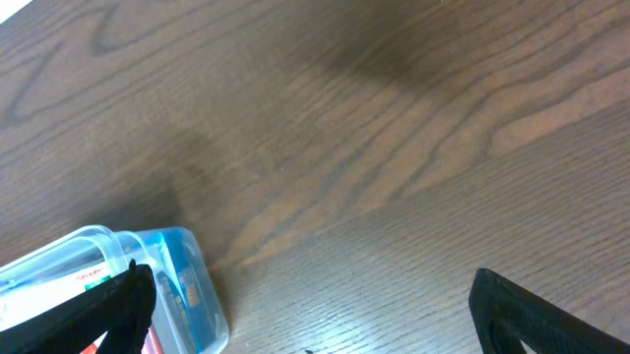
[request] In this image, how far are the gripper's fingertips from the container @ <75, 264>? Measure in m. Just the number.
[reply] 0.21
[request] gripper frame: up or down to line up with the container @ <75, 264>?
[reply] down
